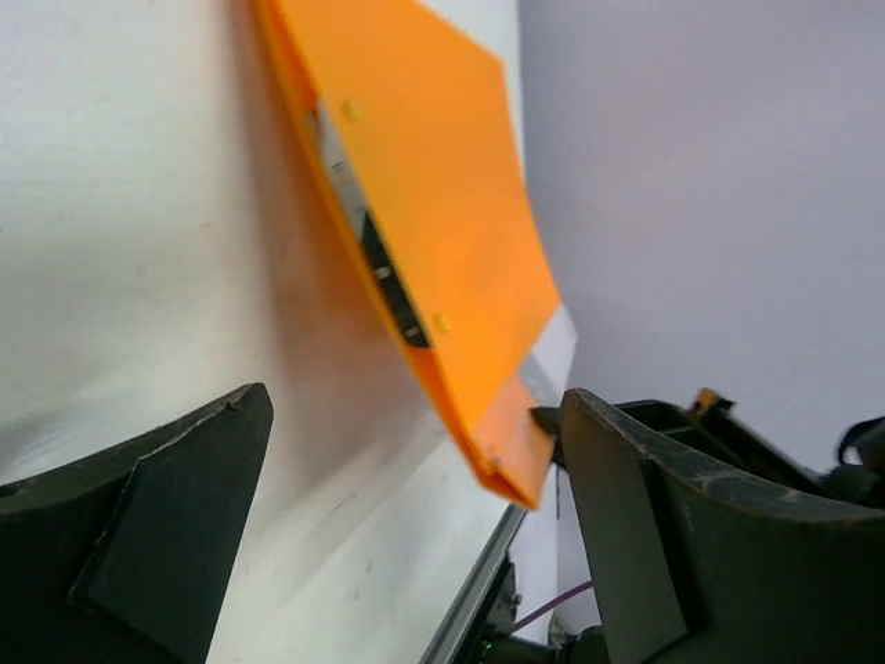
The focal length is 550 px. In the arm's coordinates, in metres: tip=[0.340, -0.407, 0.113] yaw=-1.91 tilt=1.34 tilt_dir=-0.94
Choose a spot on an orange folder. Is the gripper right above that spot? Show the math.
Orange folder: pixel (412, 96)
Going straight down, the gripper lands at: (179, 391)
Error right in the image ≈ 0.077 m
Error up in the image ≈ 0.129 m
Image right, in the arm's axes = (cos(yaw), sin(yaw)) = (cos(-1.91), sin(-1.91)) = (-0.333, -0.943)
Image up, in the arm's axes = (-sin(yaw), cos(yaw)) = (0.943, -0.333)
Move = error right × image right + error up × image up = 0.077 × (-0.333, -0.943) + 0.129 × (0.943, -0.333) = (0.096, -0.116) m
New position = tip + move = (0.340, -0.407) + (0.096, -0.116) = (0.436, -0.523) m
Length of the move = √(0.096² + (-0.116)²) = 0.151 m
Lined up (within 0.02 m)? 0.151 ≥ 0.02, so no
